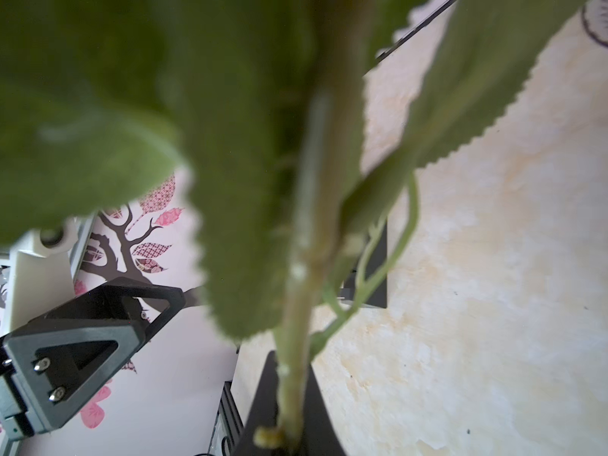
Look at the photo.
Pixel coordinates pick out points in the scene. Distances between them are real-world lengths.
distance from pixel [3, 388] to pixel [160, 372] is roughly fifty-nine centimetres
Along the camera's viewing axis, pixel [160, 372] is sixty-six centimetres out.
Measured in 3D, the distance from pixel [64, 336] to pixel [545, 330] is thirty-three centimetres.
Of pixel [152, 420] and pixel [123, 347], the more distant from the viewpoint is pixel [152, 420].
Relative to the camera, pixel [545, 330] sits at a depth of twenty centimetres.
Looking at pixel [3, 388] and pixel [464, 325], the camera sits closer to pixel [3, 388].
In camera coordinates, pixel [64, 336] has a depth of sixteen centimetres.
